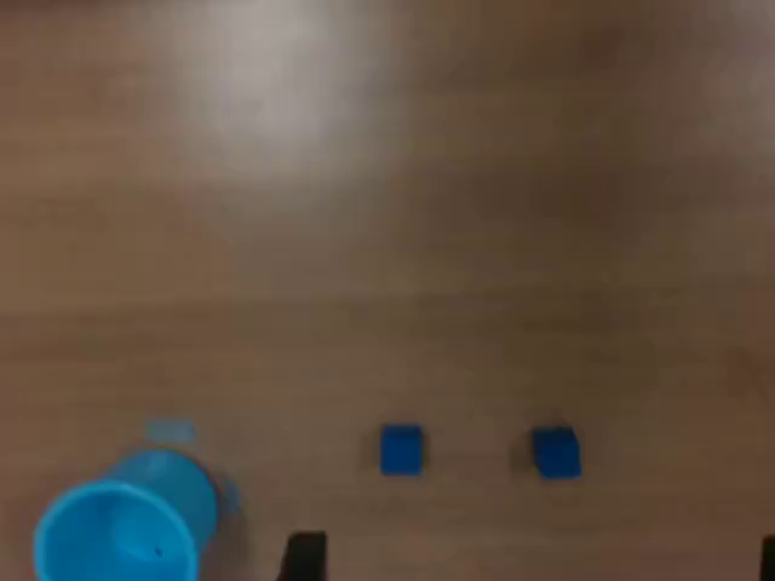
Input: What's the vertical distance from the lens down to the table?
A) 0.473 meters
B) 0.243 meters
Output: A
